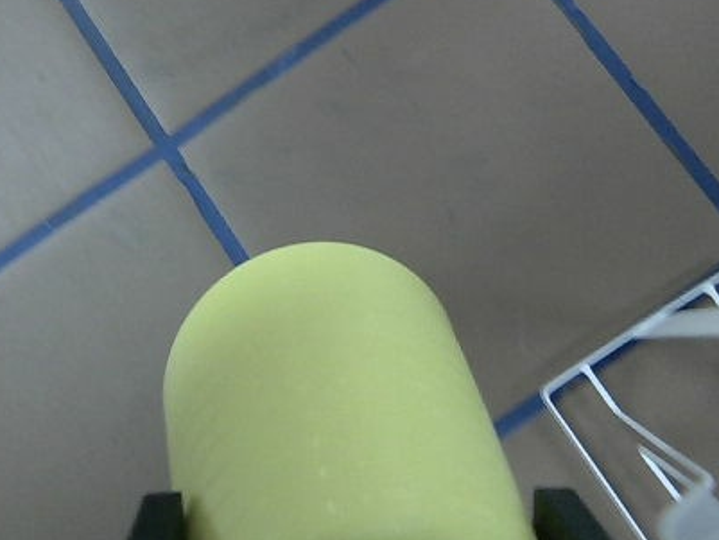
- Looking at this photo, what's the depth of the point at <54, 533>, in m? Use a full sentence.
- The camera sees the point at <54, 533> at a depth of 0.471 metres.
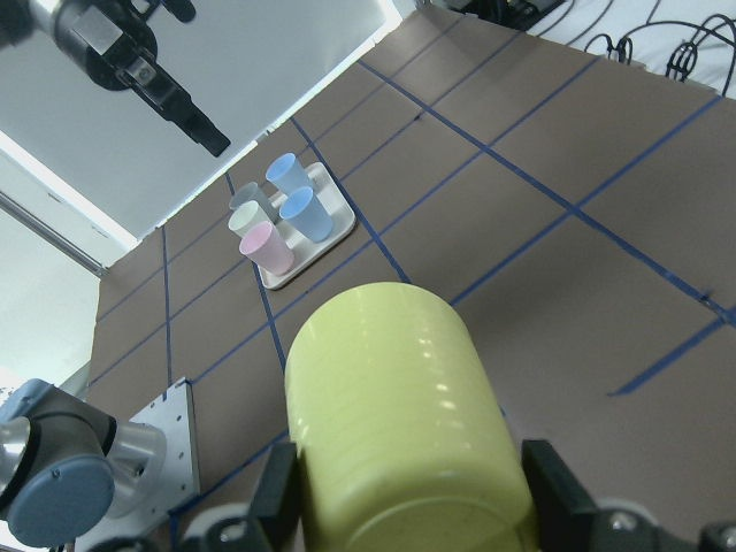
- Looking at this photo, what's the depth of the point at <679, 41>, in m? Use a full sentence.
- The camera sees the point at <679, 41> at a depth of 0.921 metres.
